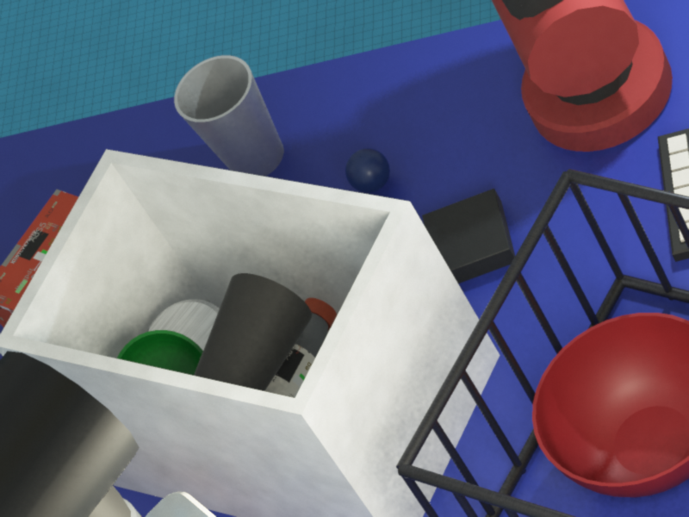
[request] Give the 3D distance separating the bowl at (619, 406) and the cup at (252, 332). Reply in plain English.
[reply] Somewhere around 0.30 meters.
[request] Give the 3D distance separating the point at (371, 154) and the box at (472, 235). Reply in plain English.
[reply] Best guess: 0.14 meters.
[request] Compute the depth of the bowl at (619, 406) in camera coordinates. Reply in plain English.
[reply] Close to 2.23 meters.
[request] Range to the cup at (252, 332)? Reply in plain English.
[reply] That's 2.22 meters.
[request] Give the depth of the point at (114, 274) relative to the camera. Reply in plain English.
[reply] Looks like 2.33 meters.
[request] In three-dimensional space, how far apart are the point at (425, 395) and the point at (355, 130)? Reply in plain English.
[reply] Roughly 0.38 meters.
[request] Is the point at (519, 310) less than 3.8 meters away from where the picture was taken? Yes or no?
[reply] Yes
